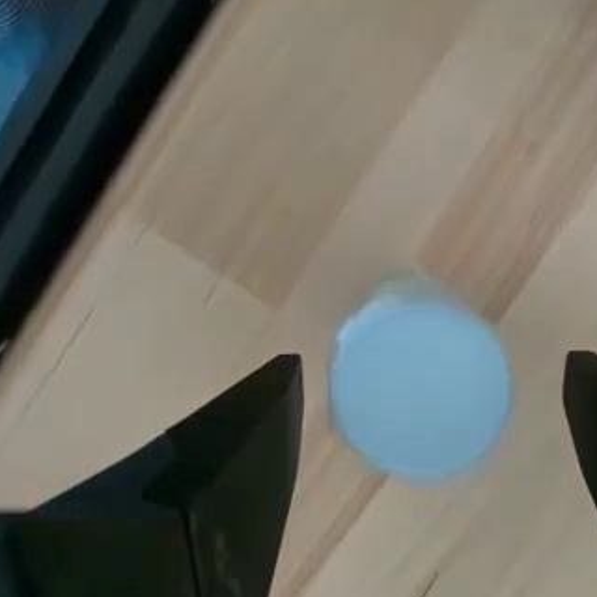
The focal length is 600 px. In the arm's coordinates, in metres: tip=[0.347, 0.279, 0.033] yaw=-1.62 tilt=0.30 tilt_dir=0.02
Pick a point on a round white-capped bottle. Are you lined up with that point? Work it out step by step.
Round white-capped bottle: pixel (420, 379)
Going straight down, the gripper lands at: (439, 380)
Gap right in the image ~ -0.004 m
Gap up in the image ~ 0.006 m
Image right, in the arm's axes = (cos(yaw), sin(yaw)) = (cos(-1.62), sin(-1.62)) = (-0.049, -0.999)
Image up, in the arm's axes = (-sin(yaw), cos(yaw)) = (0.999, -0.049)
Move = gap right * image right + gap up * image up = -0.004 * (-0.049, -0.999) + 0.006 * (0.999, -0.049) = (0.006, 0.004) m
Target = tip + move = (0.347, 0.279) + (0.006, 0.004) = (0.353, 0.283) m
Distance to move = sqrt(0.006**2 + 0.004**2) = 0.007 m
Lined up (within 0.02 m)? 0.007 < 0.02, so yes
